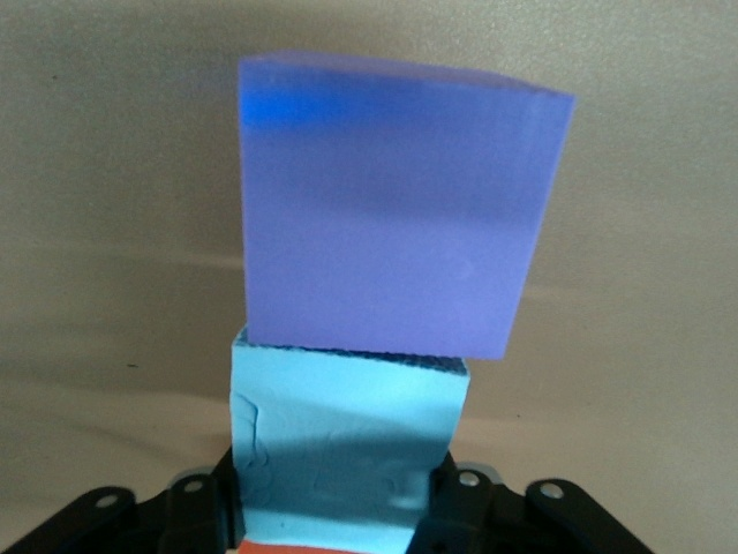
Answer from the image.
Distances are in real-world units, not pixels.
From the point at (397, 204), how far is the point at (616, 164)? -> About 4.0 inches, straight-line.
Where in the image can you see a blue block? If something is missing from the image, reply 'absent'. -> (347, 450)
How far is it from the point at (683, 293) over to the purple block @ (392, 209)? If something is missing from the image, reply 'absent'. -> About 5.9 inches.
